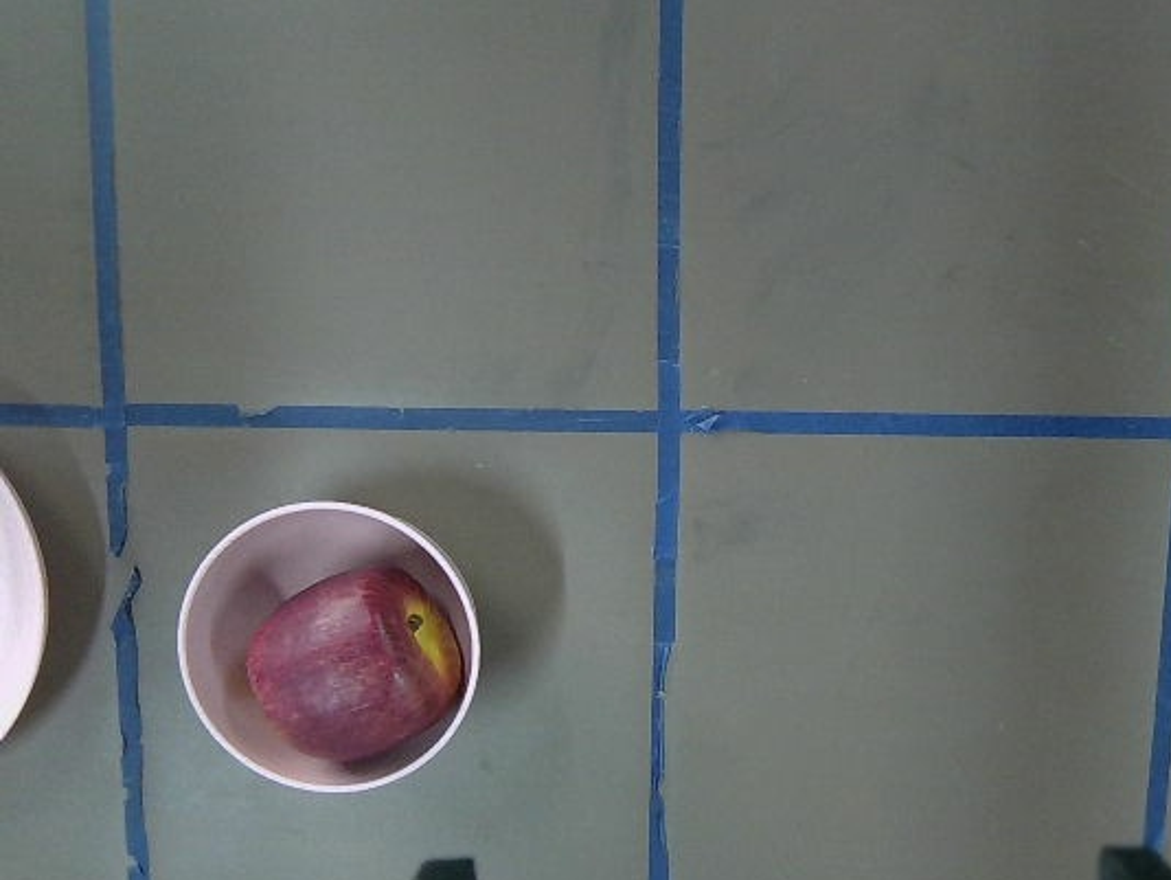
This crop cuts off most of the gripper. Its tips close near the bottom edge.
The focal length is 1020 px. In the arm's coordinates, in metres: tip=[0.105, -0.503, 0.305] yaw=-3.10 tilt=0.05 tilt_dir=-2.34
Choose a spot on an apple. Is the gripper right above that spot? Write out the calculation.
Apple: at (354, 666)
Where the gripper would land: (712, 592)
Gap right in the picture: about -0.140 m
Gap up in the picture: about -0.014 m
Picture right, in the arm's axes = (cos(yaw), sin(yaw)) = (cos(-3.10), sin(-3.10)) = (-0.999, -0.042)
Picture up, in the arm's axes = (-sin(yaw), cos(yaw)) = (0.042, -0.999)
Move = gap right * picture right + gap up * picture up = -0.140 * (-0.999, -0.042) + (-0.014) * (0.042, -0.999) = (0.139, 0.020) m
New position = tip + move = (0.105, -0.503) + (0.139, 0.020) = (0.244, -0.483) m
Length of the move = sqrt(0.139^2 + 0.020^2) = 0.140 m
Lined up (within 0.02 m)? 0.140 >= 0.02, so no
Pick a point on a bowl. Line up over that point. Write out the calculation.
Bowl: at (294, 545)
Where the gripper would land: (712, 592)
Gap right in the picture: about -0.181 m
Gap up in the picture: about 0.029 m
Picture right, in the arm's axes = (cos(yaw), sin(yaw)) = (cos(-3.10), sin(-3.10)) = (-0.999, -0.042)
Picture up, in the arm's axes = (-sin(yaw), cos(yaw)) = (0.042, -0.999)
Move = gap right * picture right + gap up * picture up = -0.181 * (-0.999, -0.042) + 0.029 * (0.042, -0.999) = (0.182, -0.021) m
New position = tip + move = (0.105, -0.503) + (0.182, -0.021) = (0.287, -0.524) m
Length of the move = sqrt(0.182^2 + (-0.021)^2) = 0.183 m
Already lined up (within 0.02 m)? 0.183 >= 0.02, so no
